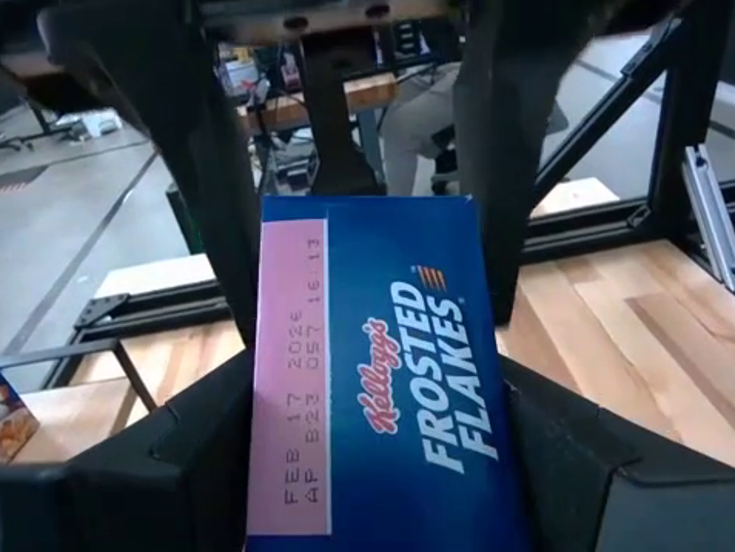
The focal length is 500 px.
Between the spot at pixel (77, 171) and the spot at pixel (358, 253), the one lying at greater depth is the spot at pixel (77, 171).
The spot at pixel (301, 347) is at a depth of 3.3 inches.
Looking through the camera, the spot at pixel (255, 475) is about 2.9 inches away.
The spot at pixel (291, 278) is at a depth of 3.6 inches.
The spot at pixel (535, 475) has a depth from the camera of 3.0 inches.
